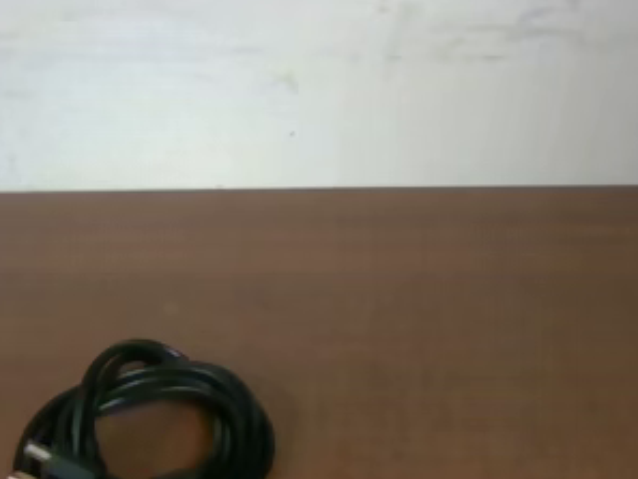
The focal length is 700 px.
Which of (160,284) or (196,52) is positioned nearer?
(160,284)

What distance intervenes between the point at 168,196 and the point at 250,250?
14.3 cm

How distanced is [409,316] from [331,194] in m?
0.21

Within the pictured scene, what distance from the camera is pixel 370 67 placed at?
587 mm

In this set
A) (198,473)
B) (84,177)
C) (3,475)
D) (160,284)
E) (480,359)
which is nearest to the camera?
(198,473)

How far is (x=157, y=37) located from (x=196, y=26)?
35mm

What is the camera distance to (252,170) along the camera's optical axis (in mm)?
642

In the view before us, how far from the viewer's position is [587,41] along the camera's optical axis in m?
0.56

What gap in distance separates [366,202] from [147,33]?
23.3 cm

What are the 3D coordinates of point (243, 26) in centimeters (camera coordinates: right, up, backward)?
(-6.2, 17.5, -58.3)

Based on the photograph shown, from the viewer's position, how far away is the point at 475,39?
569 millimetres

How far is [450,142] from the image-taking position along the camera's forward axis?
61.0 cm

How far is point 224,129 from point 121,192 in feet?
0.40

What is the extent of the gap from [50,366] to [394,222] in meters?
0.29

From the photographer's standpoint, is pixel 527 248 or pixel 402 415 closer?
pixel 402 415

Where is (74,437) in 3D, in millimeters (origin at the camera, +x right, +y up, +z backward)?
(-114, -92, -322)

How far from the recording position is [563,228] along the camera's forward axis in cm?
54.6

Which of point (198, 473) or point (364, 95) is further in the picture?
point (364, 95)

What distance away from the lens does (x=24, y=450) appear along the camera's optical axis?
0.31 m

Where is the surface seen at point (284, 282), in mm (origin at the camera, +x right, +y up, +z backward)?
(-24, -31, -497)

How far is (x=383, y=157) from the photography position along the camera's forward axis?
62.3cm

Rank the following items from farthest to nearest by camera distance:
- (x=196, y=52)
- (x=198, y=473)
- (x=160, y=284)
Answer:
(x=196, y=52) → (x=160, y=284) → (x=198, y=473)

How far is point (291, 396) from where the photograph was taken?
0.39 metres
